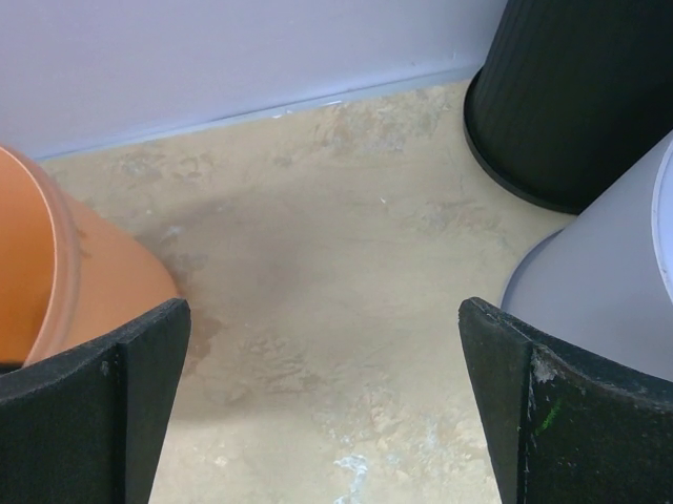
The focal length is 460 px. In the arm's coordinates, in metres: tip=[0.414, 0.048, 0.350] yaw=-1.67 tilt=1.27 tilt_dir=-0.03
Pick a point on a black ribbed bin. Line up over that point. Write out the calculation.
Black ribbed bin: at (603, 67)
Spot straight below the gripper: (396, 391)
Offset right in the image ~ 0.176 m
Offset up in the image ~ 0.210 m
Image right, in the arm's axes = (cos(yaw), sin(yaw)) = (cos(-1.67), sin(-1.67)) = (-0.099, -0.995)
Image up, in the arm's axes = (-sin(yaw), cos(yaw)) = (0.995, -0.099)
Move = offset right * image right + offset up * image up = 0.176 * (-0.099, -0.995) + 0.210 * (0.995, -0.099) = (0.192, -0.196) m
Goal = tip + move = (0.414, 0.048) + (0.192, -0.196) = (0.606, -0.148) m
Length of the move = sqrt(0.192**2 + (-0.196)**2) = 0.274 m
Lined up before moving (within 0.02 m)? 0.274 >= 0.02, so no
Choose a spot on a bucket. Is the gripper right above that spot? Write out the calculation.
Bucket: at (12, 277)
Spot straight below the gripper: (396, 391)
Offset right in the image ~ -0.322 m
Offset up in the image ~ 0.090 m
Image right, in the arm's axes = (cos(yaw), sin(yaw)) = (cos(-1.67), sin(-1.67)) = (-0.099, -0.995)
Image up, in the arm's axes = (-sin(yaw), cos(yaw)) = (0.995, -0.099)
Move = offset right * image right + offset up * image up = -0.322 * (-0.099, -0.995) + 0.090 * (0.995, -0.099) = (0.121, 0.311) m
Goal = tip + move = (0.414, 0.048) + (0.121, 0.311) = (0.535, 0.359) m
Length of the move = sqrt(0.121**2 + 0.311**2) = 0.334 m
Lined up (within 0.02 m)? 0.334 >= 0.02, so no
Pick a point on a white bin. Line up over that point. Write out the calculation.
White bin: at (639, 286)
Spot straight below the gripper: (396, 391)
Offset right in the image ~ 0.136 m
Offset up in the image ~ 0.027 m
Image right, in the arm's axes = (cos(yaw), sin(yaw)) = (cos(-1.67), sin(-1.67)) = (-0.099, -0.995)
Image up, in the arm's axes = (-sin(yaw), cos(yaw)) = (0.995, -0.099)
Move = offset right * image right + offset up * image up = 0.136 * (-0.099, -0.995) + 0.027 * (0.995, -0.099) = (0.013, -0.138) m
Goal = tip + move = (0.414, 0.048) + (0.013, -0.138) = (0.427, -0.090) m
Length of the move = sqrt(0.013**2 + (-0.138)**2) = 0.139 m
Lined up before moving (within 0.02 m)? 0.139 >= 0.02, so no
